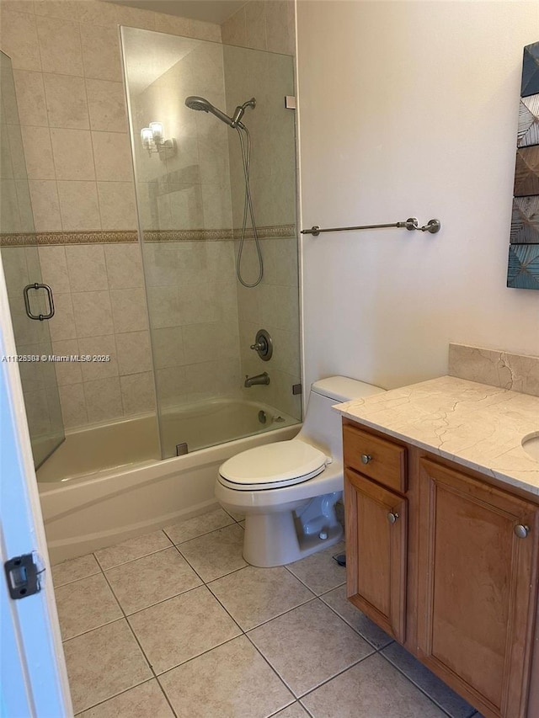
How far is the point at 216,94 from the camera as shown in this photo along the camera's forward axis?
238 centimetres

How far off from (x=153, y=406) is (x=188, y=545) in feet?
3.46

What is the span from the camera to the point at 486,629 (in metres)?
1.20

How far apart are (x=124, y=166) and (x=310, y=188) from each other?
3.66 ft

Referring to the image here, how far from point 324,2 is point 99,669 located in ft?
9.03

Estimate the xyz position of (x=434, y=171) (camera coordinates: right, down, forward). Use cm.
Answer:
(59, -67, 175)

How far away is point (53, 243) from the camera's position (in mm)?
2674

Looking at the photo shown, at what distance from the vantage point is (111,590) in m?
2.00

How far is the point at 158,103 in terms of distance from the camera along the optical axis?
86.8 inches

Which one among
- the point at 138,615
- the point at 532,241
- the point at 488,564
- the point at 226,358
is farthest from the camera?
the point at 226,358

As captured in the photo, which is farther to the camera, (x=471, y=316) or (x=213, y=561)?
(x=213, y=561)

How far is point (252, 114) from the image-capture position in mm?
2514

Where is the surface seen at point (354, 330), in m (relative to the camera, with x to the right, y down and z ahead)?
(0.39, -0.13, 2.27)

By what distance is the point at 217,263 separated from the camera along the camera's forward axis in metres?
2.60

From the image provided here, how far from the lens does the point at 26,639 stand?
673 millimetres

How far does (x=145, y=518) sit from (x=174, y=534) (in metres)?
0.16

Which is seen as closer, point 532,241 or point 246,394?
point 532,241

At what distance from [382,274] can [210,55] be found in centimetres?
135

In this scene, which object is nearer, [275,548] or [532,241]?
[532,241]

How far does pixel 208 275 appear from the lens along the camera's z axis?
2.58m

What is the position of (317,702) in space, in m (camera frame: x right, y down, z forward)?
(0.14, 1.03, 1.46)

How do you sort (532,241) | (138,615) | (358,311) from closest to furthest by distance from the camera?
(532,241), (138,615), (358,311)

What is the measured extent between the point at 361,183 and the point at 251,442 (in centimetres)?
143
